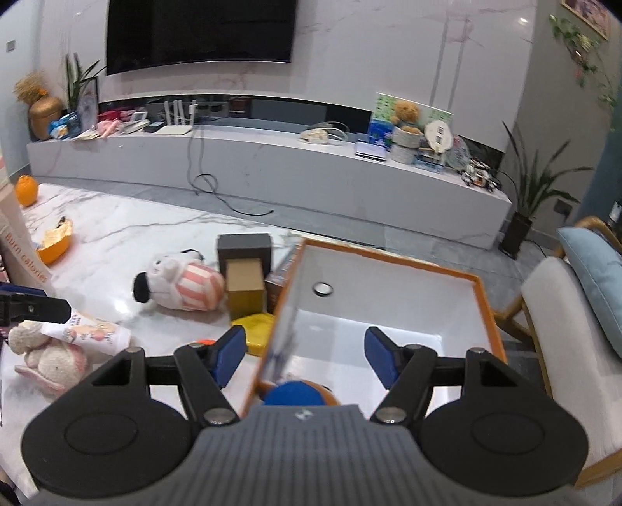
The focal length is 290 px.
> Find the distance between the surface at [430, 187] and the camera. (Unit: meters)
1.190 m
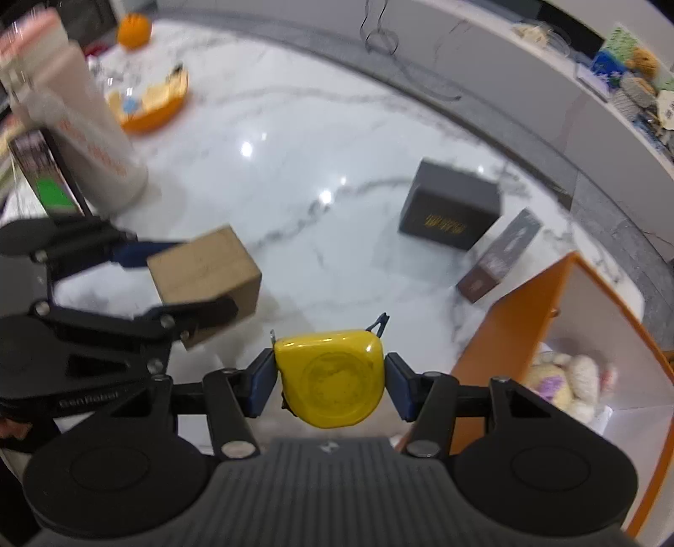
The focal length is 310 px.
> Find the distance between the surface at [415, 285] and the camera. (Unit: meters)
0.254 m
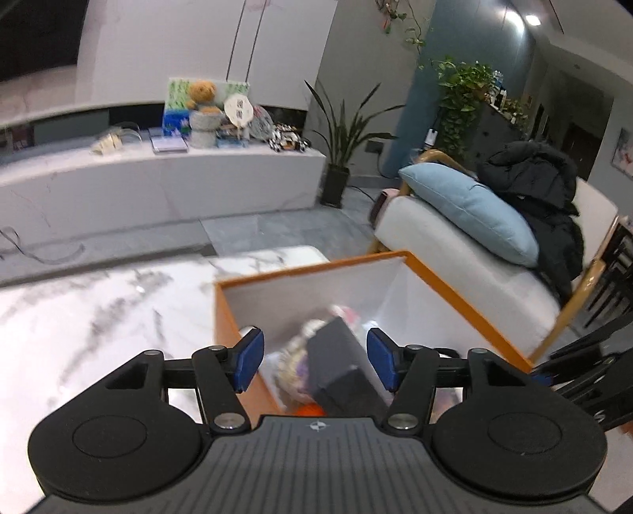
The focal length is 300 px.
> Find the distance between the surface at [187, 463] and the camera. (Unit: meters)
0.042 m
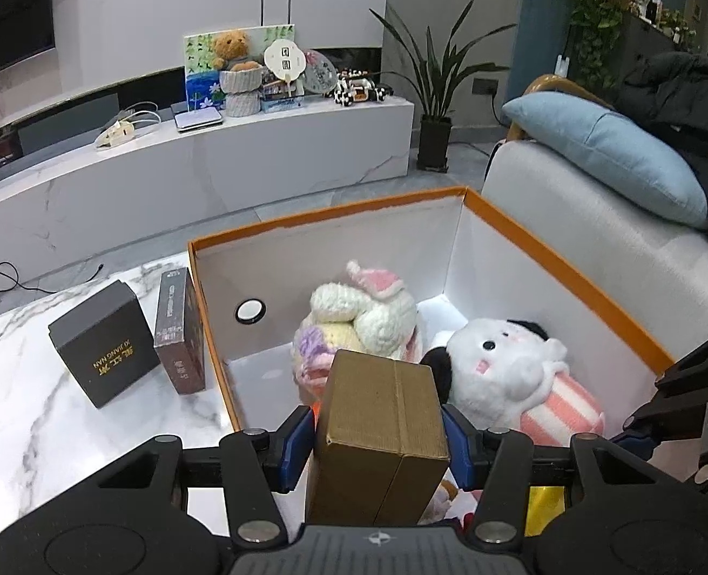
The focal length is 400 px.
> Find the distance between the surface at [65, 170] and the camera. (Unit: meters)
0.895 m
